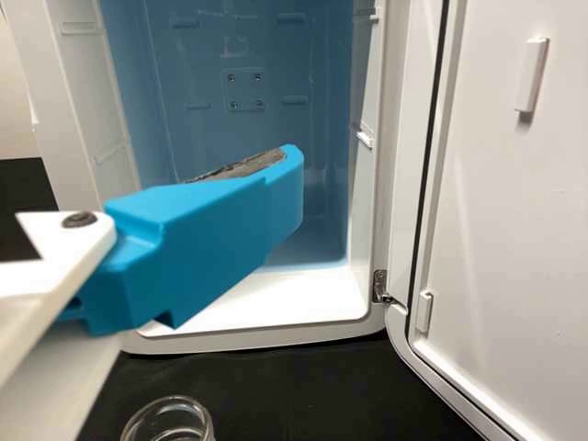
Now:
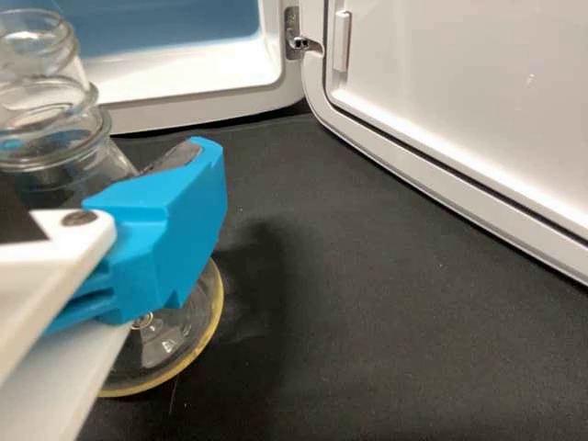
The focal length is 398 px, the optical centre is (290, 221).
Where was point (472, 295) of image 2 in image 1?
out of view
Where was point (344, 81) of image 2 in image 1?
[425, 337]
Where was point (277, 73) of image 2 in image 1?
[363, 311]
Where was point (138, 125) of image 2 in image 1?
[246, 345]
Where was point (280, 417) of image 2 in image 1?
out of view
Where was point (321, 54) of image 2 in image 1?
[404, 311]
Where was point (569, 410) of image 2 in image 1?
out of view
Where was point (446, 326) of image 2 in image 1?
out of view
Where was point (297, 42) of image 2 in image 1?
[383, 298]
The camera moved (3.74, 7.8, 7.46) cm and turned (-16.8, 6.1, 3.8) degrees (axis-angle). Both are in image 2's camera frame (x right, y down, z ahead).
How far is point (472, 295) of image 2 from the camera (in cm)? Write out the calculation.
Match in image 1: out of view, so can't triangulate
Estimated depth: about 18.9 cm
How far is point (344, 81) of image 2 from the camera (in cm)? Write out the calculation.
Match in image 1: (425, 337)
Lens distortion: small
Without the rotation = (425, 337) rotated by (16.8, -6.1, -3.8) degrees = (378, 208)
Parallax in y = 208 - 81 = 127 px
Pixels from centre = 208 - 221 = -13 px
Depth = (focal length * move down - pixels from centre * move ahead) / parallax = (398 * 7.8 - (-13) * 7.46) / 127 = (3104.4 - (-96.98)) / 127 = 3201.38 / 127 = 25.2 cm
